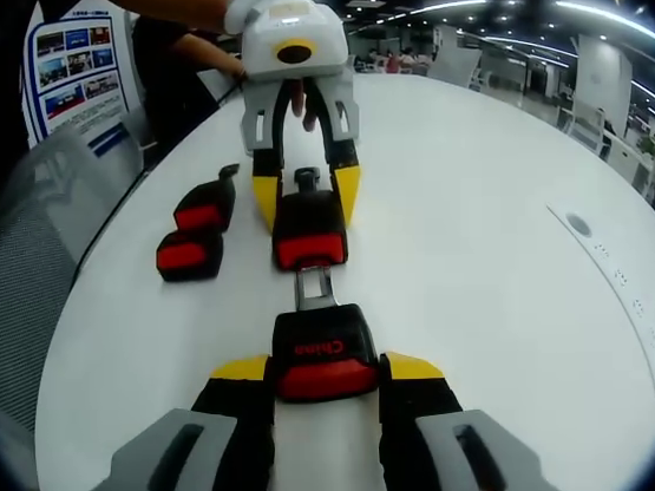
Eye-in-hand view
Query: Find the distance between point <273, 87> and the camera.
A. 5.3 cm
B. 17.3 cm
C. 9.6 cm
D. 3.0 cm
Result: B
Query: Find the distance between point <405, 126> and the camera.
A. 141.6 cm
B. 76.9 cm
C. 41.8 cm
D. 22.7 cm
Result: C
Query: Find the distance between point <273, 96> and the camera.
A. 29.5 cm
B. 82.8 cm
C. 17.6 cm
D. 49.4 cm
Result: C
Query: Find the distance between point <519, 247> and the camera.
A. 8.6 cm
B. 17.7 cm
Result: B
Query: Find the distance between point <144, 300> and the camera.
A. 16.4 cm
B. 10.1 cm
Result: A
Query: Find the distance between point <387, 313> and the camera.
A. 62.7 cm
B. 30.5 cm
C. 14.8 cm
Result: C
